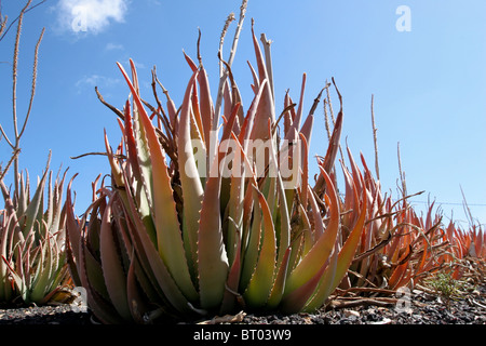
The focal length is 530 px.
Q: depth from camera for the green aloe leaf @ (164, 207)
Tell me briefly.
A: It's 46.3 inches away.
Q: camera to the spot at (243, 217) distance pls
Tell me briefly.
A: I'd estimate 49.8 inches.
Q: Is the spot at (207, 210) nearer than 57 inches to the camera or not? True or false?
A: true
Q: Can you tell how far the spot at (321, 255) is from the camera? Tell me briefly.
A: Roughly 47.1 inches.
